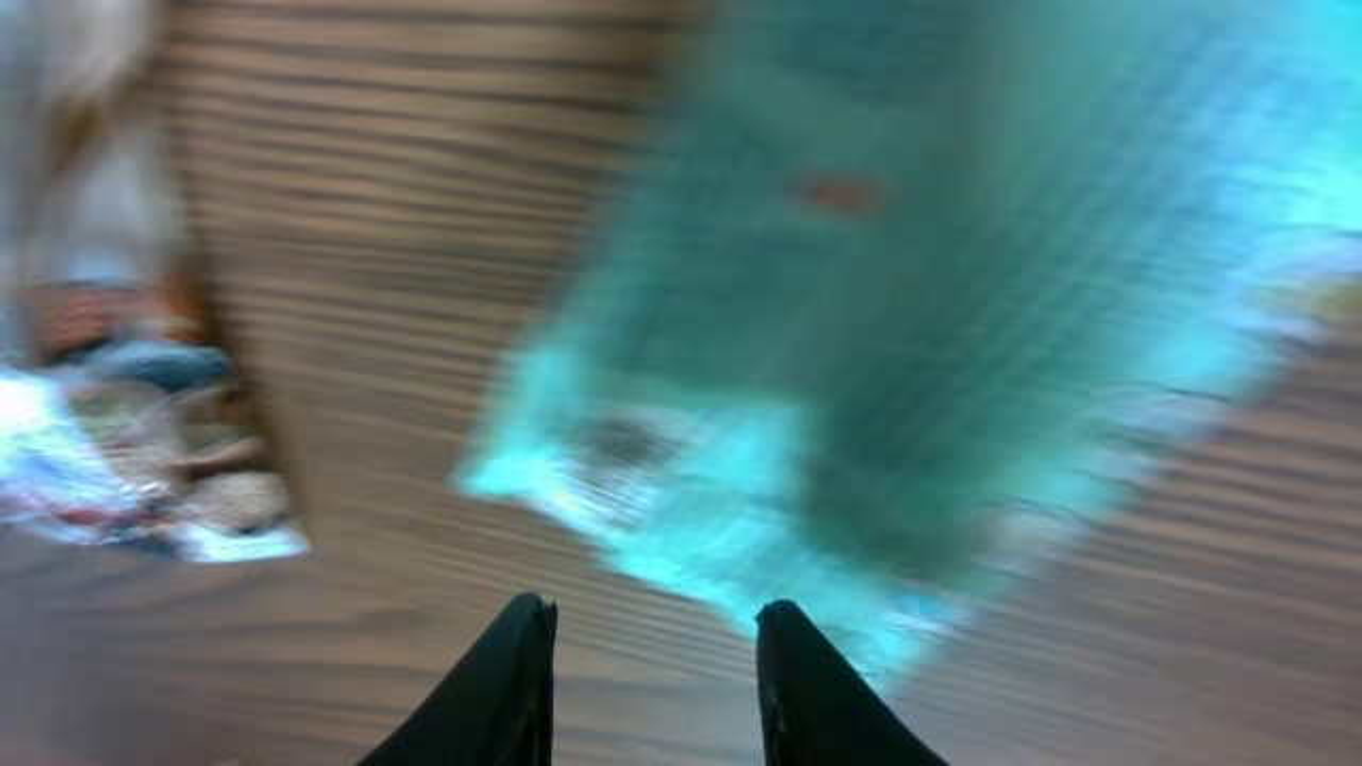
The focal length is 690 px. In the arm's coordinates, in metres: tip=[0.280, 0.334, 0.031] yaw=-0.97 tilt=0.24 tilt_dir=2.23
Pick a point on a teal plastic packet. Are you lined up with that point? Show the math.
Teal plastic packet: at (975, 245)
Going straight down, the gripper lands at: (719, 495)
Gap right in the picture ≈ 0.035 m
Gap up in the picture ≈ 0.048 m
Picture right, in the arm's axes = (cos(yaw), sin(yaw)) = (cos(-0.97), sin(-0.97)) = (0.565, -0.825)
Picture up, in the arm's axes = (-sin(yaw), cos(yaw)) = (0.825, 0.565)
Move = gap right · picture right + gap up · picture up = 0.035 · (0.565, -0.825) + 0.048 · (0.825, 0.565) = (0.059, -0.002) m
Target = tip + move = (0.280, 0.334) + (0.059, -0.002) = (0.339, 0.332) m
Distance to move = √(0.059² + (-0.002)²) = 0.059 m
Lined up (within 0.02 m)? 0.059 ≥ 0.02, so no
